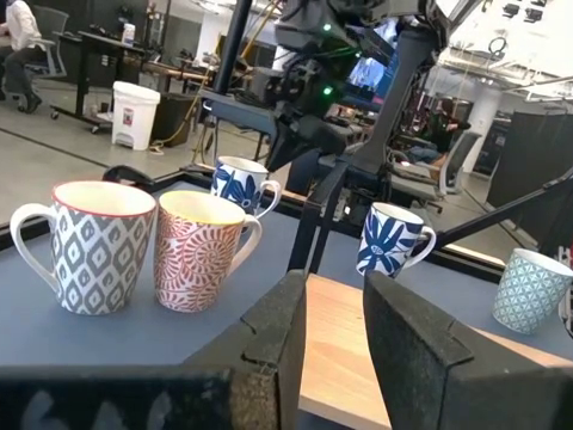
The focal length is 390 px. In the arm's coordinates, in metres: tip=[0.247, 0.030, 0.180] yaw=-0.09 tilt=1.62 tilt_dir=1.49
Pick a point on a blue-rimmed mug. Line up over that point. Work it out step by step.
Blue-rimmed mug: pixel (396, 231)
Where the gripper would land: below the picture
Gap right in the picture: about 0.150 m
Gap up in the picture: about 0.403 m
Picture right, in the arm's axes = (cos(yaw), sin(yaw)) = (cos(-0.09), sin(-0.09)) = (0.996, -0.090)
Picture up, in the arm's axes = (-sin(yaw), cos(yaw)) = (0.090, 0.996)
Move = gap right * picture right + gap up * picture up = 0.150 * (0.996, -0.090) + 0.403 * (0.090, 0.996) = (0.186, 0.388) m
Goal = tip + move = (0.247, 0.030) + (0.186, 0.388) = (0.433, 0.418) m
Distance to move = sqrt(0.186^2 + 0.388^2) = 0.430 m
Lined up before moving (within 0.02 m)? 0.430 >= 0.02, so no
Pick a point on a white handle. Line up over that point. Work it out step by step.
White handle: pixel (32, 209)
Where the gripper would land: below the picture
Gap right in the picture: about -0.207 m
Gap up in the picture: about 0.195 m
Picture right, in the arm's axes = (cos(yaw), sin(yaw)) = (cos(-0.09), sin(-0.09)) = (0.996, -0.090)
Picture up, in the arm's axes = (-sin(yaw), cos(yaw)) = (0.090, 0.996)
Move = gap right * picture right + gap up * picture up = -0.207 * (0.996, -0.090) + 0.195 * (0.090, 0.996) = (-0.189, 0.213) m
Goal = tip + move = (0.247, 0.030) + (-0.189, 0.213) = (0.058, 0.243) m
Distance to move = sqrt((-0.189)^2 + 0.213^2) = 0.285 m
Lined up before moving (within 0.02 m)? 0.285 >= 0.02, so no
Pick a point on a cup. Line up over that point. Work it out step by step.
Cup: pixel (99, 215)
Where the gripper would land: below the picture
Gap right in the picture: about -0.153 m
Gap up in the picture: about 0.192 m
Picture right, in the arm's axes = (cos(yaw), sin(yaw)) = (cos(-0.09), sin(-0.09)) = (0.996, -0.090)
Picture up, in the arm's axes = (-sin(yaw), cos(yaw)) = (0.090, 0.996)
Move = gap right * picture right + gap up * picture up = -0.153 * (0.996, -0.090) + 0.192 * (0.090, 0.996) = (-0.135, 0.205) m
Goal = tip + move = (0.247, 0.030) + (-0.135, 0.205) = (0.112, 0.235) m
Distance to move = sqrt((-0.135)^2 + 0.205^2) = 0.245 m
Lined up before moving (within 0.02 m)? 0.245 >= 0.02, so no
